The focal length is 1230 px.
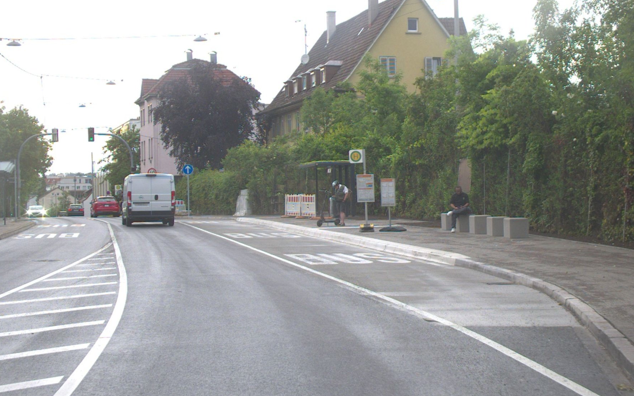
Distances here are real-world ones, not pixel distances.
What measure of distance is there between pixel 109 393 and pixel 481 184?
32.7m

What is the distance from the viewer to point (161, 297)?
1706 centimetres

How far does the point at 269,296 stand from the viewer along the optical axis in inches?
682

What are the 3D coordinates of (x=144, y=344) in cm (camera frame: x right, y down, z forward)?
(-168, 142, 1196)

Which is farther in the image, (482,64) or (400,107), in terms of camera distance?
(400,107)

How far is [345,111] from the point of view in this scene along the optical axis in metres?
68.4

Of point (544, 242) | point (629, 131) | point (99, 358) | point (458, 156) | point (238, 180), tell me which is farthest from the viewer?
point (238, 180)

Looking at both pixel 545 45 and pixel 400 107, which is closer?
pixel 545 45

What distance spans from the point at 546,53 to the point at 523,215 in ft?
19.5

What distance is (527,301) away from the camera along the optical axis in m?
16.3

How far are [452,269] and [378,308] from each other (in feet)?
25.2

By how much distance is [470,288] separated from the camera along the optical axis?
1867cm

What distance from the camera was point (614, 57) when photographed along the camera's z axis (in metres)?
26.1

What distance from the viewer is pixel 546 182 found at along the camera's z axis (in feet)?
111

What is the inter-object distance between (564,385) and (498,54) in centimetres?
2625

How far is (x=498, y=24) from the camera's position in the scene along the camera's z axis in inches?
1549

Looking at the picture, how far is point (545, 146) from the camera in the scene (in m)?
33.6

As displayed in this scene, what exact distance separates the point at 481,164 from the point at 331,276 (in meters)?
20.6

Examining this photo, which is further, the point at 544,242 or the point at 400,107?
the point at 400,107

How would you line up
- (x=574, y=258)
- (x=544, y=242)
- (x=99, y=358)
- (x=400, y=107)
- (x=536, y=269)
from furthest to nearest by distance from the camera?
(x=400, y=107) → (x=544, y=242) → (x=574, y=258) → (x=536, y=269) → (x=99, y=358)

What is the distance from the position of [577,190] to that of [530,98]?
3.63 metres

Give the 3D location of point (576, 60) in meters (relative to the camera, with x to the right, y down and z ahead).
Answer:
(6.47, -3.40, 30.72)

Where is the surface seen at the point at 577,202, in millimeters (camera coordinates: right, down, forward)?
(6612, 118, 31294)
